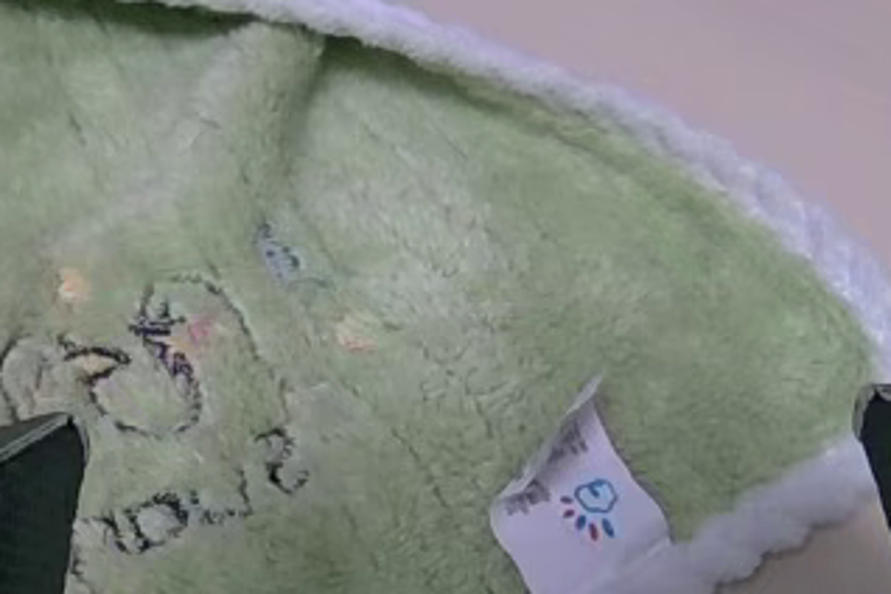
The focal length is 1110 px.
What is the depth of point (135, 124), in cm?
19.9
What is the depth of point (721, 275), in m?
0.186
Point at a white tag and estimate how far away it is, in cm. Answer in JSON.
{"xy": [578, 516], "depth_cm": 15.4}
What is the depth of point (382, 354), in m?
0.169
